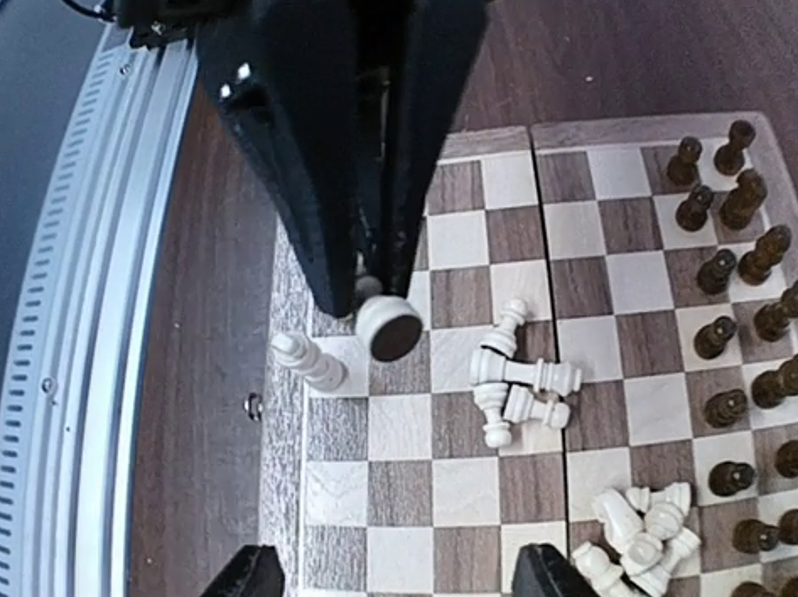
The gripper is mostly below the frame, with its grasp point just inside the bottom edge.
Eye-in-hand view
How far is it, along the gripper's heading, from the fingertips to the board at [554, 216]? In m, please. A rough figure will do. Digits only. 0.20
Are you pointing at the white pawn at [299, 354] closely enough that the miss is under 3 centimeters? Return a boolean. False
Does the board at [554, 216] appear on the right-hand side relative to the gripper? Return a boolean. True
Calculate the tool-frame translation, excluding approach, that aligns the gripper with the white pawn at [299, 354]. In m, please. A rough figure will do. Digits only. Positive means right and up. (-0.04, -0.04)
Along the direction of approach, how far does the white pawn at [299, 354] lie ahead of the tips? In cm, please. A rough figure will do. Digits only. 13
